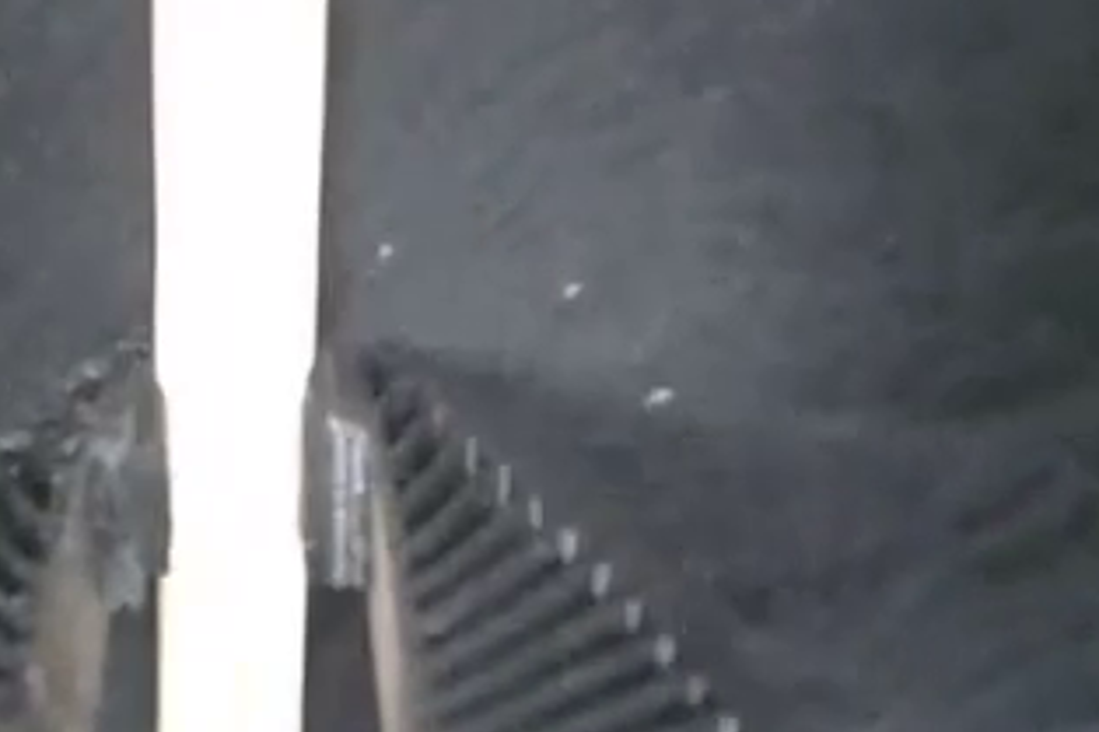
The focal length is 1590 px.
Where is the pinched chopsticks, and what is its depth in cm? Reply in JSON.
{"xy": [236, 75], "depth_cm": 11.4}
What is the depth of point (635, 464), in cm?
12.6
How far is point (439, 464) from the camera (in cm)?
10.9
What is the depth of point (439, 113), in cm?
11.6
